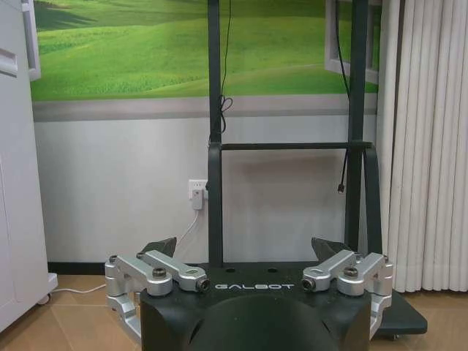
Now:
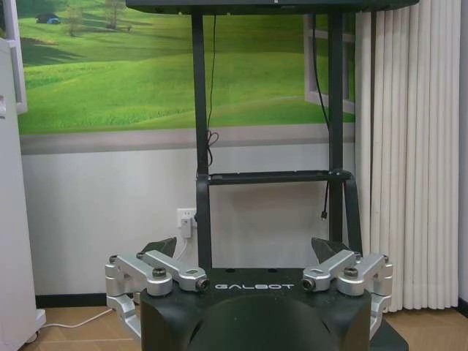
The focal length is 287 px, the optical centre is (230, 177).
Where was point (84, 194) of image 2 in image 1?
[96, 163]
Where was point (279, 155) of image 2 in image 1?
[295, 126]
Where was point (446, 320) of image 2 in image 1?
[466, 303]
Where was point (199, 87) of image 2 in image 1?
[213, 50]
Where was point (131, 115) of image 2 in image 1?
[144, 83]
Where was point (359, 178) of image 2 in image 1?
[380, 151]
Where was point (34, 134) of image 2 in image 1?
[47, 101]
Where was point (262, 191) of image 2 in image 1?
[276, 163]
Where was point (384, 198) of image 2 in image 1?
[406, 172]
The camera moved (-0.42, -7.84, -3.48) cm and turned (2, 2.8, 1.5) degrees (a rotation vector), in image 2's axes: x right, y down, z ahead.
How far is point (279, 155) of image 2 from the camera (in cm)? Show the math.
In image 1: (295, 126)
Lens distortion: small
Corrected for the turn = (295, 126) rotated by (-2, -2.8, -1.5) degrees = (279, 135)
Parallax in y = 135 − 155 = -20 px
Pixels from centre = 135 − 177 = -42 px
Depth = (focal length × move down − pixels from centre × move ahead) / parallax = (287 × (-7.84) − (-42) × (-3.48)) / (-20) = (-2250.08 − 146.16) / (-20) = -2396.24 / (-20) = 119.8 cm
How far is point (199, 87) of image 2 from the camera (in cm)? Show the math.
In image 1: (213, 50)
Lens distortion: small
Corrected for the turn = (213, 50) rotated by (-2, -2.8, -1.5) degrees = (196, 62)
Parallax in y = 62 − 87 = -25 px
Pixels from centre = 62 − 177 = -115 px
Depth = (focal length × move down − pixels from centre × move ahead) / parallax = (287 × (-7.84) − (-115) × (-3.48)) / (-25) = (-2250.08 − 400.2) / (-25) = -2650.28 / (-25) = 106.0 cm
